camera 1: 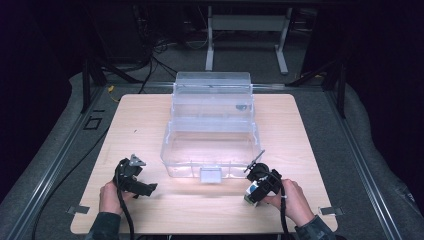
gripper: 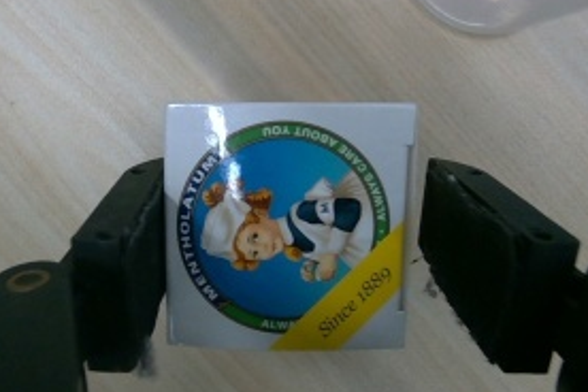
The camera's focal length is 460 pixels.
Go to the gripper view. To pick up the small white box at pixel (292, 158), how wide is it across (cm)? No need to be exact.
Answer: Approximately 4 cm.
